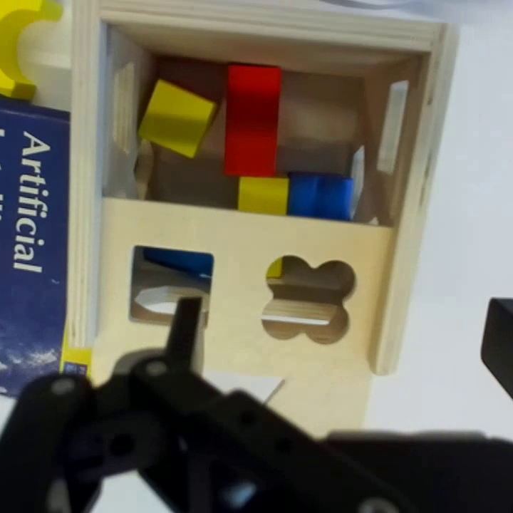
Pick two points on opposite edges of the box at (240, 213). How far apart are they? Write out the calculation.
Real size ≈ 14.1 cm
Endpoints: (71, 196), (421, 233)
Apparent size = √((421 − 71)² + (233 − 196)²) = 352 px
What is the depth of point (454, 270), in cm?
34.0
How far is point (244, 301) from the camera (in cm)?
22.7
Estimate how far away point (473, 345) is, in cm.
35.3
